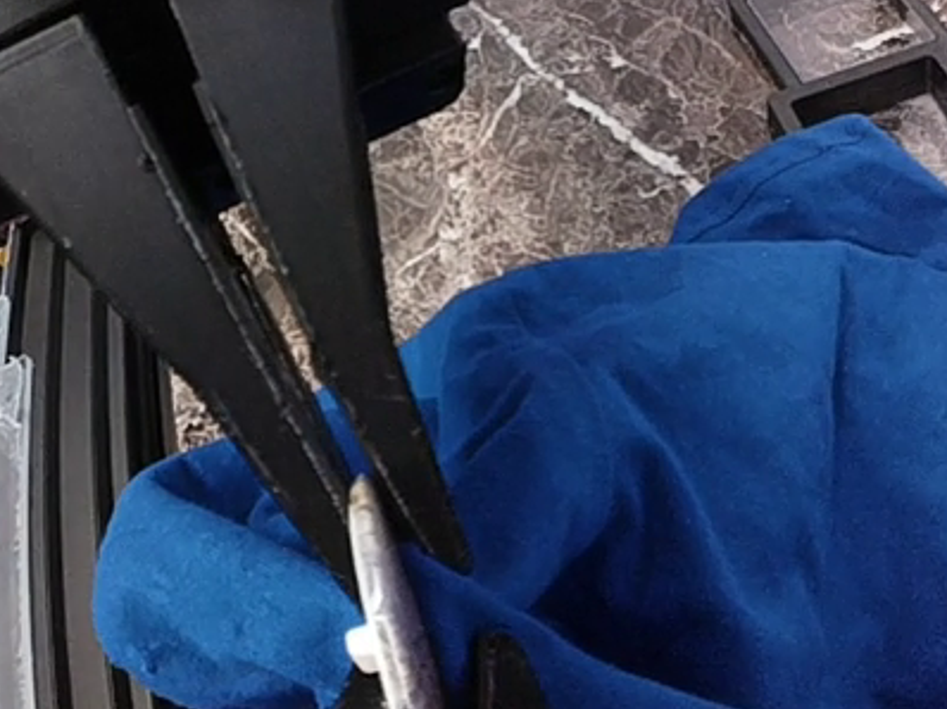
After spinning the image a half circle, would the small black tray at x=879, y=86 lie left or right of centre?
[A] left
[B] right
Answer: [A] left
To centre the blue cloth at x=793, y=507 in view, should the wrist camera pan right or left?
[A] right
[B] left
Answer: [A] right
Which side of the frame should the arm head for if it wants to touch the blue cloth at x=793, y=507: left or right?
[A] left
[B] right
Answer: [B] right
